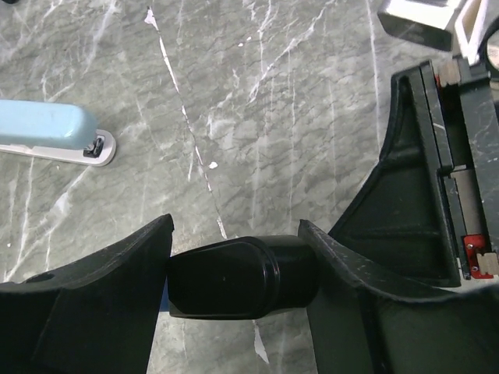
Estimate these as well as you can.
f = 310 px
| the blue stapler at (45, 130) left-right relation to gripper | left |
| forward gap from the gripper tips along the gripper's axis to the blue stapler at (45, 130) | 3.0 inches |
